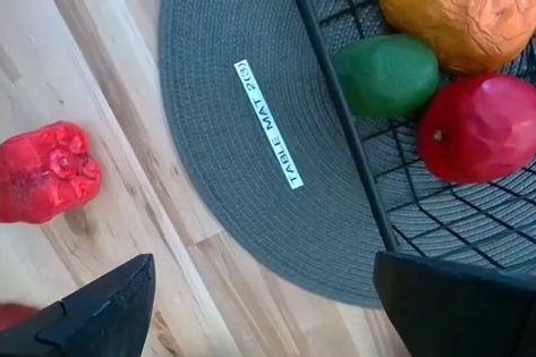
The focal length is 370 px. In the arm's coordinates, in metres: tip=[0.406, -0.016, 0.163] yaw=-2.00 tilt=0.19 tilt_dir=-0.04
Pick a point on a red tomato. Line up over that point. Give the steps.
Red tomato: pixel (483, 130)
Spot straight below the gripper: (263, 189)
Error right in the image ≈ 0.120 m
Error up in the image ≈ 0.043 m
Image right, in the arm's axes = (cos(yaw), sin(yaw)) = (cos(-2.00), sin(-2.00)) = (-0.416, -0.909)
Image up, in the arm's axes = (-sin(yaw), cos(yaw)) = (0.909, -0.416)
Move = error right · image right + error up · image up = 0.120 · (-0.416, -0.909) + 0.043 · (0.909, -0.416) = (-0.011, -0.127) m
Target = tip + move = (0.406, -0.016) + (-0.011, -0.127) = (0.395, -0.143) m
Distance to move = √((-0.011)² + (-0.127)²) = 0.127 m
Lined up already (within 0.02 m)? 0.127 ≥ 0.02, so no
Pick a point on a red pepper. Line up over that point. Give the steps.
Red pepper: pixel (37, 177)
Spot straight below the gripper: (263, 189)
Error right in the image ≈ -0.136 m
Error up in the image ≈ 0.015 m
Image right, in the arm's axes = (cos(yaw), sin(yaw)) = (cos(-2.00), sin(-2.00)) = (-0.416, -0.909)
Image up, in the arm's axes = (-sin(yaw), cos(yaw)) = (0.909, -0.416)
Move = error right · image right + error up · image up = -0.136 · (-0.416, -0.909) + 0.015 · (0.909, -0.416) = (0.070, 0.117) m
Target = tip + move = (0.406, -0.016) + (0.070, 0.117) = (0.476, 0.101) m
Distance to move = √(0.070² + 0.117²) = 0.136 m
Lined up already (within 0.02 m)? 0.136 ≥ 0.02, so no
